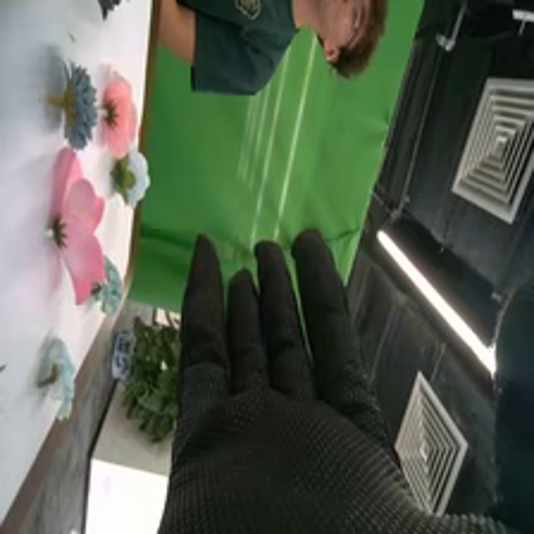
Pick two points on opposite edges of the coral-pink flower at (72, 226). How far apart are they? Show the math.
Real size ≈ 3.8 cm
Edges: (51, 226), (96, 226)
Apparent size = 96 - 51 = 45 px
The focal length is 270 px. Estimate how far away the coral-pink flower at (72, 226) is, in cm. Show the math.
Depth = focal length · real size / apparent size = 270 · 3.8 / 45 = 22.8 cm
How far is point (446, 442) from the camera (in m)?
2.00
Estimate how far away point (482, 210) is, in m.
2.07
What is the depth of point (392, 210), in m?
2.96
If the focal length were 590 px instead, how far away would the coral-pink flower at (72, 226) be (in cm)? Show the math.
Depth = focal length · real size / apparent size = 590 · 3.8 / 45 = 49.8 cm
